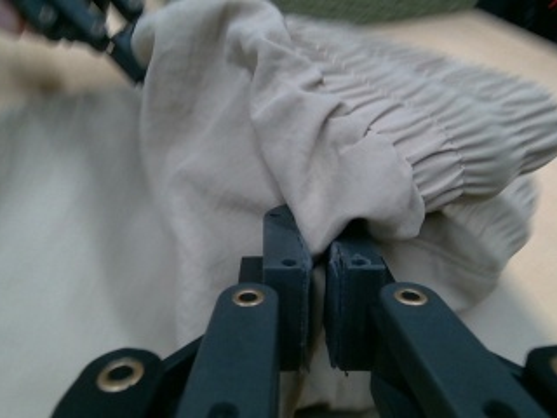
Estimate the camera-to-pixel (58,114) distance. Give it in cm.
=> 27.3 centimetres
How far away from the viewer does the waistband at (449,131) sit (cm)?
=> 9.6 centimetres
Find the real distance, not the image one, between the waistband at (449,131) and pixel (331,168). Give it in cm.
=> 3.1 centimetres
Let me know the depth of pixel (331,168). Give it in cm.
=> 9.6 centimetres
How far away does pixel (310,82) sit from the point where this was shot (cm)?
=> 10.7 centimetres
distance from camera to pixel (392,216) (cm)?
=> 9.0 centimetres
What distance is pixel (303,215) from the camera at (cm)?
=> 9.4 centimetres
